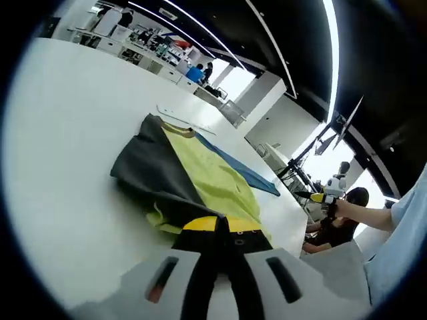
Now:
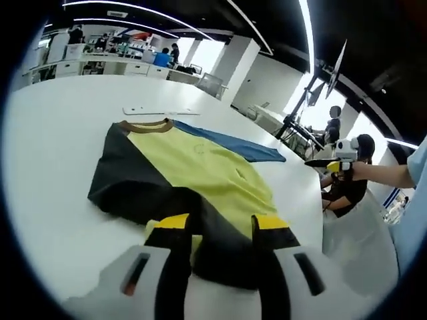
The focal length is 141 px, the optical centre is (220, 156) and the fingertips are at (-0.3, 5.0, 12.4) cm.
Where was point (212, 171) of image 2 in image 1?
[216, 178]
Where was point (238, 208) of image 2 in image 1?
[230, 210]
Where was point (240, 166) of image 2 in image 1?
[240, 184]
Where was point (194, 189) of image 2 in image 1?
[199, 186]
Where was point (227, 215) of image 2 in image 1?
[220, 212]
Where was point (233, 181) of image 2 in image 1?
[230, 190]
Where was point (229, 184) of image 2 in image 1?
[227, 191]
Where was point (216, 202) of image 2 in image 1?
[214, 201]
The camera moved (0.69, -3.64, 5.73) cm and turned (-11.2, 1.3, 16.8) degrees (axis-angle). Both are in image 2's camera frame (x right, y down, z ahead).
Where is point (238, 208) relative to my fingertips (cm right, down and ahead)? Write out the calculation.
In image 1: (230, 210)
Lens distortion: small
With the camera's turn undone = (230, 210) rotated by (11.2, -1.3, -16.8) degrees = (237, 176)
Shift in y = 176 - 208 = -32 px
Pixels from centre = 176 - 156 = 20 px
Depth = (focal length · move down - pixels from centre · move ahead) / shift = (141 · (-3.64) - 20 · 5.73) / (-32) = (-513.24 - 114.6) / (-32) = -627.84 / (-32) = 19.6 cm
Right of the camera ≈ 2.7 cm
Down from the camera ≈ 7.7 cm
From the fingertips = (right, down, depth) - fingertips = (2.7, 7.7, 19.6) - (-0.3, 5.0, 12.4) = (3.0, 2.7, 7.2) cm
Between the fingers? no
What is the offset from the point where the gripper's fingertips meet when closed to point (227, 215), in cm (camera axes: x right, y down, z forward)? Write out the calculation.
In image 1: (220, 212)
Lens distortion: small
With the camera's turn undone = (220, 212) rotated by (11.2, -1.3, -16.8) degrees = (228, 181)
Shift in y = 181 - 215 = -34 px
Pixels from centre = 181 - 156 = 25 px
Depth = (focal length · move down - pixels from centre · move ahead) / shift = (141 · (-3.64) - 25 · 5.73) / (-34) = (-513.24 - 143.25) / (-34) = -656.49 / (-34) = 19.3 cm
Right of the camera ≈ 1.0 cm
Down from the camera ≈ 8.7 cm
From the fingertips = (right, down, depth) - fingertips = (1.0, 8.7, 19.3) - (-0.3, 5.0, 12.4) = (1.3, 3.7, 6.9) cm
Between the fingers? no
